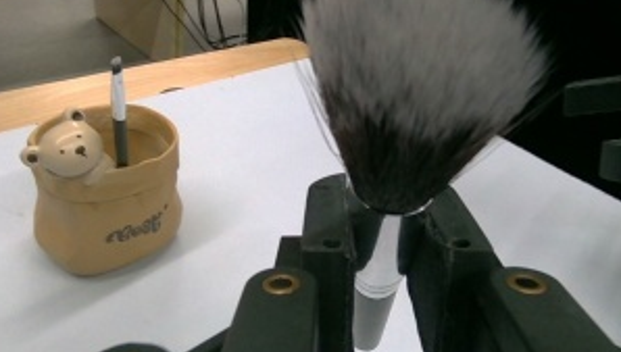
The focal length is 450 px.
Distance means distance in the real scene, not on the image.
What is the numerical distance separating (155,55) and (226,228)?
1640 mm

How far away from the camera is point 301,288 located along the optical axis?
0.228ft

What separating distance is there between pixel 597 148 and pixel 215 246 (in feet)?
3.188

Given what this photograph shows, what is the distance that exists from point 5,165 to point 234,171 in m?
0.165

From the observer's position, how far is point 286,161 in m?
0.405

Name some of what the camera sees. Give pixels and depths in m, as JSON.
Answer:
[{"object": "thin dark-and-white stick", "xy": [117, 111], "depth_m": 0.206}]

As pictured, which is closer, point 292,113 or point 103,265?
point 103,265

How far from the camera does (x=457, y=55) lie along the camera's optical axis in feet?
0.214

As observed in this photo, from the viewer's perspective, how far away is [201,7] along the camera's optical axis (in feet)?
5.930

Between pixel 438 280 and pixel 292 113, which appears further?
pixel 292 113

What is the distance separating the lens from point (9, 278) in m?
0.267

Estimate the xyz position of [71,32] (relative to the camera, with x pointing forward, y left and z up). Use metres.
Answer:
(1.878, 0.960, 0.579)

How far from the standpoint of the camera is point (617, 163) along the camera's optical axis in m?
0.236

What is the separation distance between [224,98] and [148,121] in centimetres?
18.6

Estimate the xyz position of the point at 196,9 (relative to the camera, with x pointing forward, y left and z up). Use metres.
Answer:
(1.802, 0.441, 0.650)

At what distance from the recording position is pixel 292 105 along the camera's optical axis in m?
0.487

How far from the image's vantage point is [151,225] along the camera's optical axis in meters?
0.276

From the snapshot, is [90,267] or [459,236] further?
[90,267]
